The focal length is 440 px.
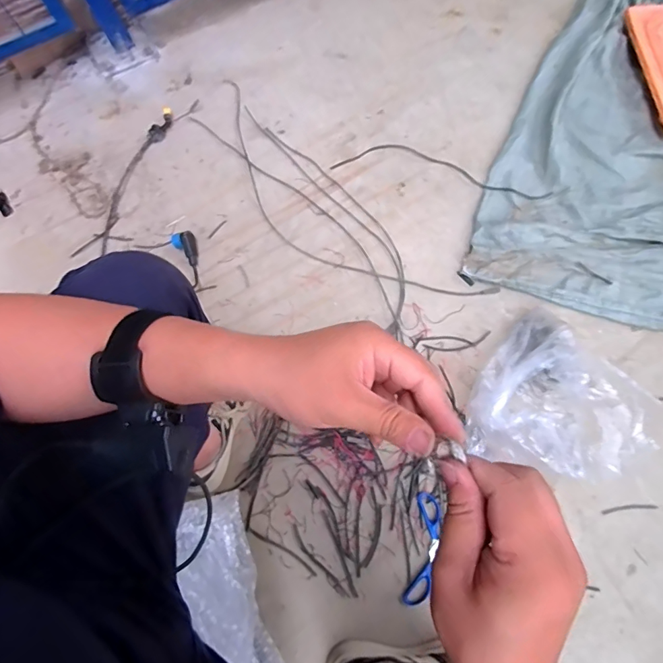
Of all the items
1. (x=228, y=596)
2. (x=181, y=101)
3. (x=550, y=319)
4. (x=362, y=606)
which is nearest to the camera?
(x=228, y=596)

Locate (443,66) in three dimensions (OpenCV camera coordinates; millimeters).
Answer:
(264, -627, 1031)

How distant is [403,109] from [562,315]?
1.866 feet

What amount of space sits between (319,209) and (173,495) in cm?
67.1

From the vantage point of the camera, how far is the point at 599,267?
0.870 meters

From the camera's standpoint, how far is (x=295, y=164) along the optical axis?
3.141ft

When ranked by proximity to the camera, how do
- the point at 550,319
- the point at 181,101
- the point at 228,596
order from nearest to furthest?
the point at 228,596
the point at 550,319
the point at 181,101

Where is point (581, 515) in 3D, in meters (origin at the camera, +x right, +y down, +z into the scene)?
(0.439, 0.324, 0.767)

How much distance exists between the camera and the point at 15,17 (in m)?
0.974

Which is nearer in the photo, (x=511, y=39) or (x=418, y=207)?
(x=418, y=207)

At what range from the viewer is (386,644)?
698 millimetres

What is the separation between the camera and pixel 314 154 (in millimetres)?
963

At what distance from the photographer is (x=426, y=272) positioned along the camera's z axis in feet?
2.867

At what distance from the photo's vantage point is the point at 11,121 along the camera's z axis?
3.385 ft

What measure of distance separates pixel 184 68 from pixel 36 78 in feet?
1.182

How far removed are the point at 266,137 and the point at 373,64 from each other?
32.1 cm

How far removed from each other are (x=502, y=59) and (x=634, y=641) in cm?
118.7

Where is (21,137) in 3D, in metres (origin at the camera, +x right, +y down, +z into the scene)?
(-0.718, -0.449, 1.011)

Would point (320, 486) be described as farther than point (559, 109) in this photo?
No

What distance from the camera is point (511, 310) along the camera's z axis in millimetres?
853

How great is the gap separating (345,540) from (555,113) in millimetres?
979

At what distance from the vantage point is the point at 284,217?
0.918m

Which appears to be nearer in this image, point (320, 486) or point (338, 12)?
point (320, 486)
